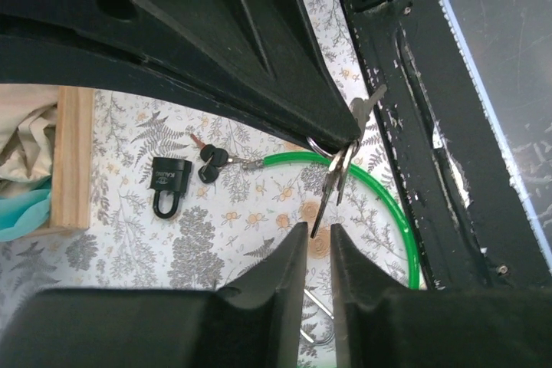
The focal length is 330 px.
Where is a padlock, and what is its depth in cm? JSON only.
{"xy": [172, 169], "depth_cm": 46.9}
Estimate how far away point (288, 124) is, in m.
0.112
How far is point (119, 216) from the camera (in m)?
0.509
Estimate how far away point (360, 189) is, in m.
0.422
